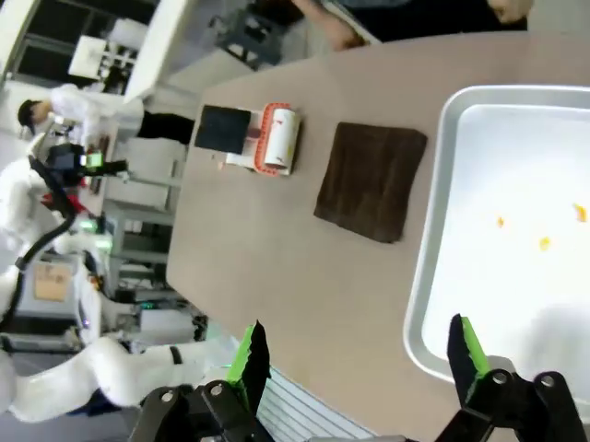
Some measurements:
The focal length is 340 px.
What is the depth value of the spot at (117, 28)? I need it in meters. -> 3.478 m
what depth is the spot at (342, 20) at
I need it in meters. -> 0.604 m
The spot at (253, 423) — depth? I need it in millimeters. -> 75 mm
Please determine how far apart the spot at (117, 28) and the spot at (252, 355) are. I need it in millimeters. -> 4905 mm
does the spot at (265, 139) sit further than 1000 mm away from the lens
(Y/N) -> N
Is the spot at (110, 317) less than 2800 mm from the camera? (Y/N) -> Y
